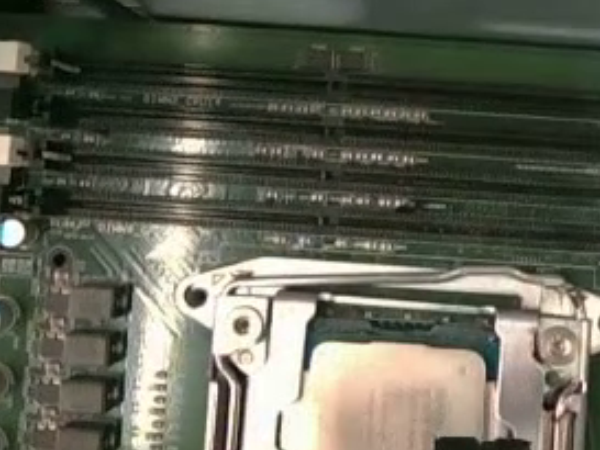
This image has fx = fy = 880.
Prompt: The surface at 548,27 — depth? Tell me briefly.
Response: Approximately 186 millimeters.

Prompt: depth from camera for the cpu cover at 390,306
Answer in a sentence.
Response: I'd estimate 195 millimeters.

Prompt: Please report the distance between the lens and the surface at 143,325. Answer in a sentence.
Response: The surface at 143,325 sits about 207 millimeters away.

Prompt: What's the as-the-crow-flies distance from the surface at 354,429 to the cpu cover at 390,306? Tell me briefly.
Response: Best guess: 27 millimeters.

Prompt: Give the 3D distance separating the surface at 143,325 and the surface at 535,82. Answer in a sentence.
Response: That's roughly 105 millimeters.

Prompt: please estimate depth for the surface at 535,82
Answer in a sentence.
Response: The surface at 535,82 sits about 193 millimeters away.

